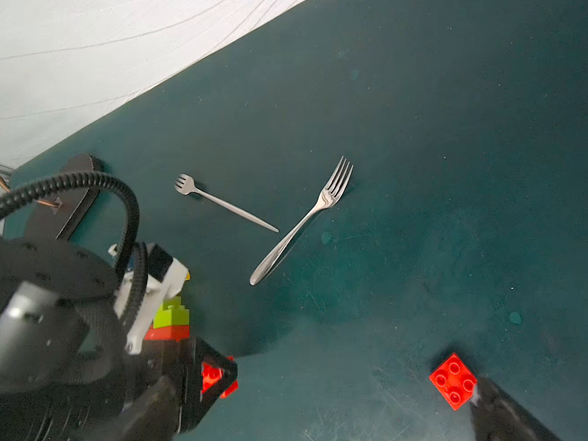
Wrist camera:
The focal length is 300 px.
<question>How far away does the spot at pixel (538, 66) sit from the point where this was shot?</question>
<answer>roughly 312 mm</answer>
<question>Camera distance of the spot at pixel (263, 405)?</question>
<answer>roughly 344 mm</answer>
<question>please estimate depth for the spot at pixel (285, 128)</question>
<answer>roughly 444 mm</answer>
